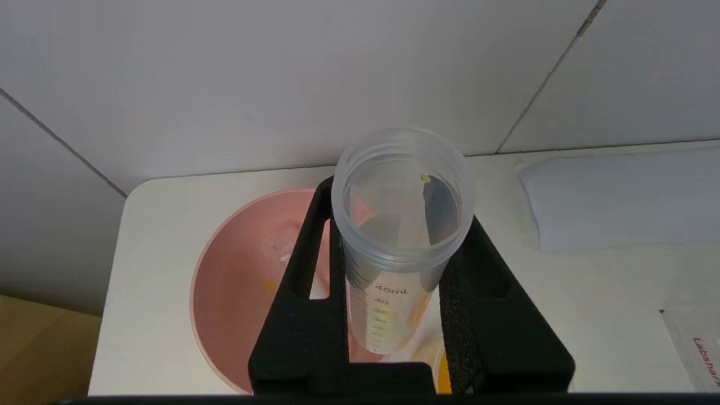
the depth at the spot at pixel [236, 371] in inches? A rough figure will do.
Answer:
9 inches
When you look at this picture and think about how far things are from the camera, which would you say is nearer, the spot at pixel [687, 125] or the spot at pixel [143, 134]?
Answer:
the spot at pixel [143, 134]
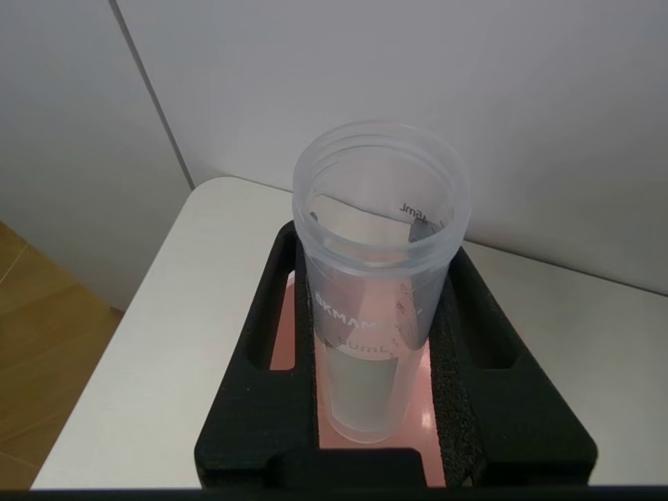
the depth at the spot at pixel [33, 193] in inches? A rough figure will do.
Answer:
20 inches
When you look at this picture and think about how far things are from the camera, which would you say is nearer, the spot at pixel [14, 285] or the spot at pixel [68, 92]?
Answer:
the spot at pixel [68, 92]
